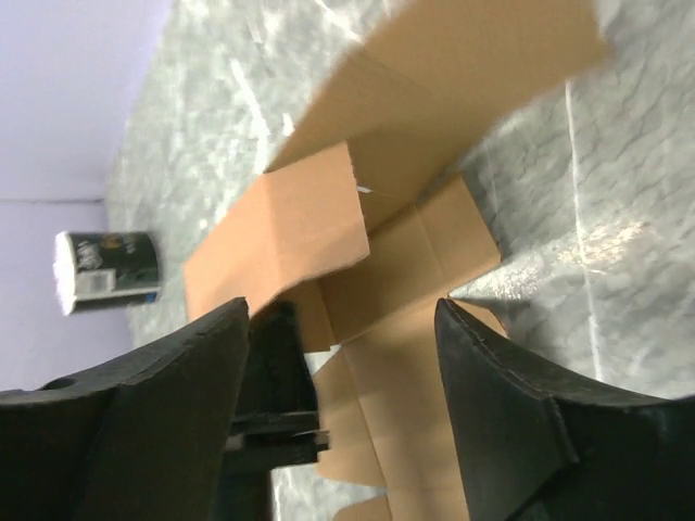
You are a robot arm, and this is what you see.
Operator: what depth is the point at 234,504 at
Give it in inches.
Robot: 7.8 inches.
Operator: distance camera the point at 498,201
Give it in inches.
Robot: 8.6 inches.
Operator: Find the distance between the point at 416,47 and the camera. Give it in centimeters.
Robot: 15.2 centimeters.
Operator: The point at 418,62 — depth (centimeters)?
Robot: 15.9 centimeters.
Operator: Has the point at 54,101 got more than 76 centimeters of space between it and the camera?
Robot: No.
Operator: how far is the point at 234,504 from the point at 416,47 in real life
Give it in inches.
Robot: 8.4 inches.
